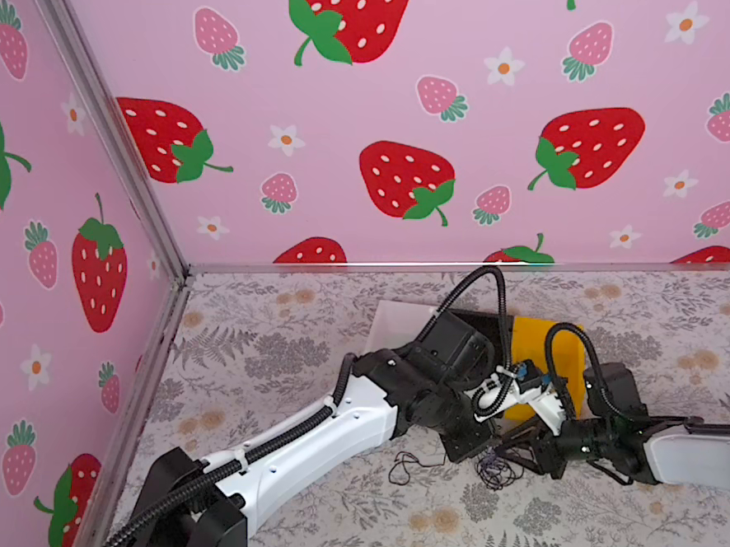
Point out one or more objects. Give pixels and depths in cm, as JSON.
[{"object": "white plastic bin", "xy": [394, 323], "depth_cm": 109.4}]
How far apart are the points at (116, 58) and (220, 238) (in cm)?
37.2
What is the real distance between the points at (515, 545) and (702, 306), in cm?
61.8
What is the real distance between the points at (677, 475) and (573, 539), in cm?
27.0
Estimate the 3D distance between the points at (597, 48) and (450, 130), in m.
0.27
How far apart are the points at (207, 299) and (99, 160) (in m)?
0.31
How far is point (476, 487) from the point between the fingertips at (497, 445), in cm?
8.2
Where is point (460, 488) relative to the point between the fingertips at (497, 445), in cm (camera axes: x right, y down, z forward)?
-5.3, 7.4, 2.9
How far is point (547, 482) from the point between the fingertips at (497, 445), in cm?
11.2
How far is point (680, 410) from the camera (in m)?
1.02
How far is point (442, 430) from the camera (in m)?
0.71
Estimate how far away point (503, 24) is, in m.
0.91
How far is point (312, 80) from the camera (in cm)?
97.0
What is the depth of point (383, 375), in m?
0.60
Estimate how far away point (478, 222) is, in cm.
119.7
